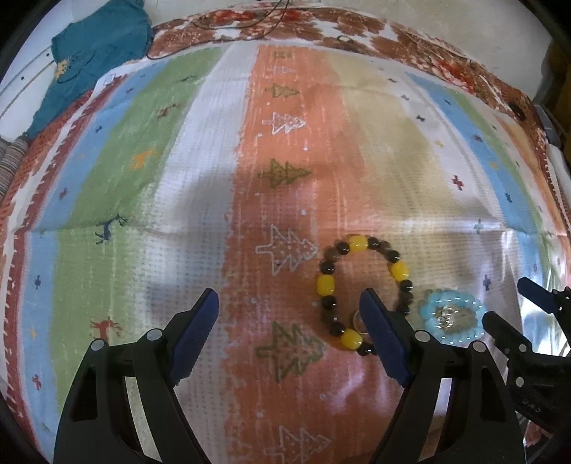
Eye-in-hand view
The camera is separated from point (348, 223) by 6.2 inches.
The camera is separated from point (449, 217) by 6.4 inches.
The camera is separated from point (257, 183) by 6.5 inches.
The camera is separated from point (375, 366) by 4.7 inches.
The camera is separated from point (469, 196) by 7.0 inches.
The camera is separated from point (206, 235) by 5.7 inches.
